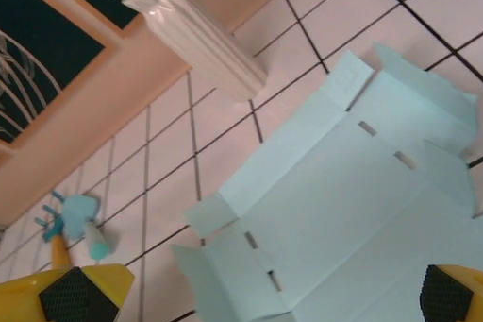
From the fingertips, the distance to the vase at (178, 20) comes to 342 mm.
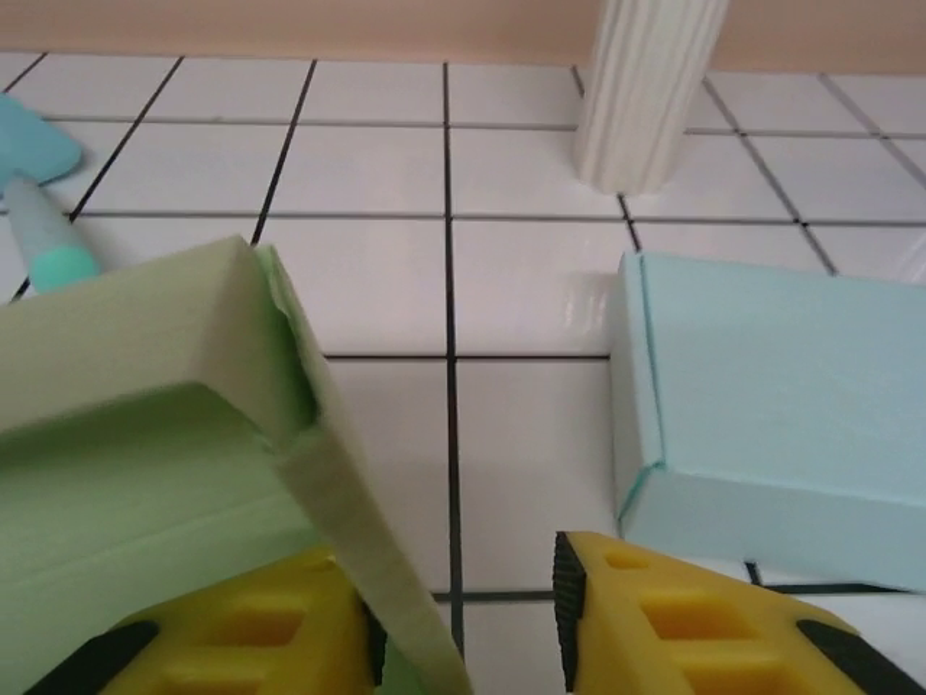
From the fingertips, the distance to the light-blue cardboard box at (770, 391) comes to 139 mm.
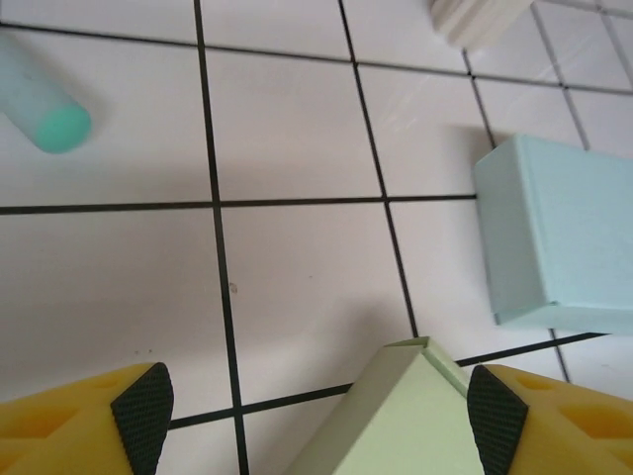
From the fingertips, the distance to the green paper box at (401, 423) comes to 82 mm.
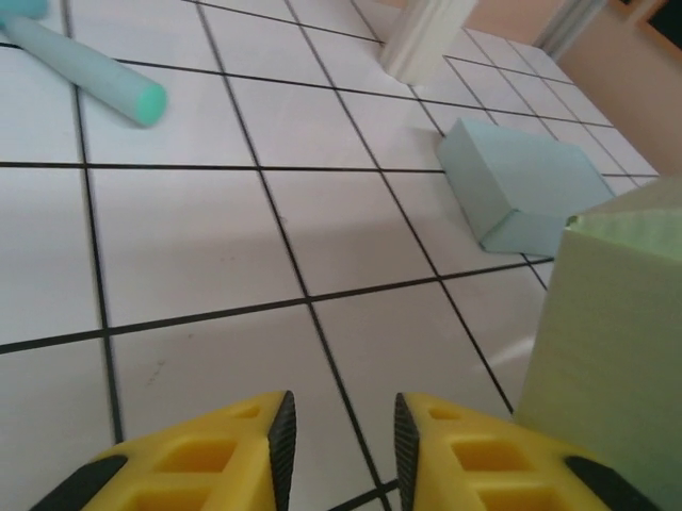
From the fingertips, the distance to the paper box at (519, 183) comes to 279 mm.
